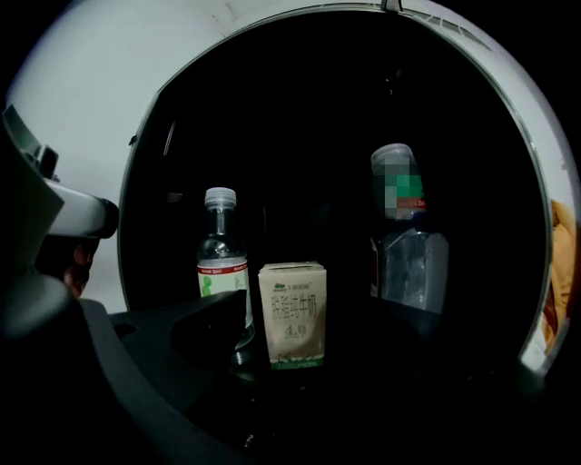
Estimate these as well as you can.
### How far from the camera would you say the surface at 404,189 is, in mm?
Maybe 92 mm.

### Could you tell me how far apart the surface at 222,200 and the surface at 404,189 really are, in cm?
19 cm

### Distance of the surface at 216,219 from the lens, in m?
0.16 m, roughly.

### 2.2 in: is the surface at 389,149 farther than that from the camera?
yes

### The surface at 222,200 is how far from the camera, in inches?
6 in from the camera.

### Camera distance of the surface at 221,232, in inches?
6 in.

